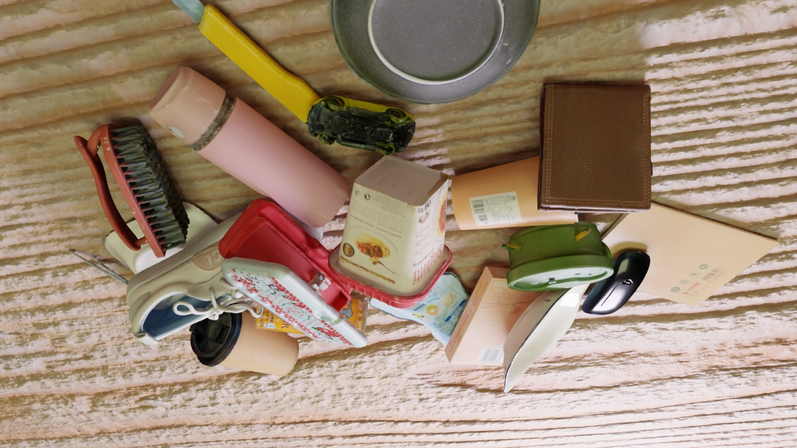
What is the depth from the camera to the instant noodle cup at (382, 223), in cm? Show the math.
Edge pixels: (420, 164), (377, 299)
True size across the line of sight ≈ 15.0 cm
Apparent size = sqrt((420 - 377)^2 + (299 - 164)^2) = 142 px
Focal length ≈ 570 px
Depth = focal length * true size / apparent size = 570 * 15.0 / 142 = 60.2 cm
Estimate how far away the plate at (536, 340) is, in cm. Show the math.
Edge pixels: (588, 285), (505, 372)
True size across the line of sight ≈ 15.9 cm
Apparent size = sqrt((588 - 505)^2 + (372 - 285)^2) = 120 px
Depth = focal length * true size / apparent size = 570 * 15.9 / 120 = 75.5 cm
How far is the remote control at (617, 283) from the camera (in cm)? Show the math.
Edge pixels: (642, 251), (593, 314)
True size across the line of sight ≈ 10.4 cm
Apparent size = sqrt((642 - 593)^2 + (314 - 251)^2) = 80 px
Depth = focal length * true size / apparent size = 570 * 10.4 / 80 = 74.1 cm
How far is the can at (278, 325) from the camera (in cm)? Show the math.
Edge pixels: (255, 319), (367, 313)
True size across the line of sight ≈ 15.2 cm
Apparent size = sqrt((367 - 255)^2 + (319 - 313)^2) = 112 px
Depth = focal length * true size / apparent size = 570 * 15.2 / 112 = 77.4 cm
